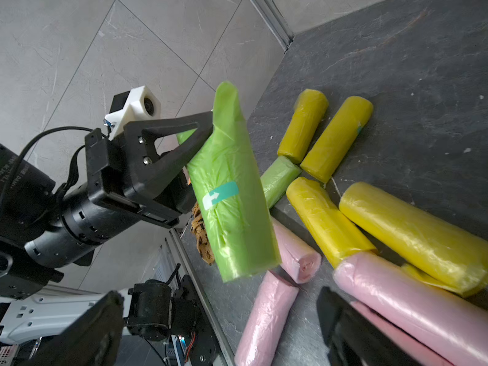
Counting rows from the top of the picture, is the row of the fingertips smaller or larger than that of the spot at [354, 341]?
smaller
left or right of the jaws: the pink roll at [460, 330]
right
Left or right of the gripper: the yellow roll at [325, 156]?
right
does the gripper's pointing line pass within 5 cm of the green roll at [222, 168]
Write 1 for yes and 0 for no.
1
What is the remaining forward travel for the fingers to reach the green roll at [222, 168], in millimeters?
71 mm
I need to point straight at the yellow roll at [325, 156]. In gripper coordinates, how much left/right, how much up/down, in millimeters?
right by 160 mm / down by 27 mm
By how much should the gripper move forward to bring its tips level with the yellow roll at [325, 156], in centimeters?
25.5 cm
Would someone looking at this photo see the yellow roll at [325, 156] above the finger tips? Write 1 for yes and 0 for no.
1
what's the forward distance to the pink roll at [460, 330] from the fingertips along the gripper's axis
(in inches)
1.5 in
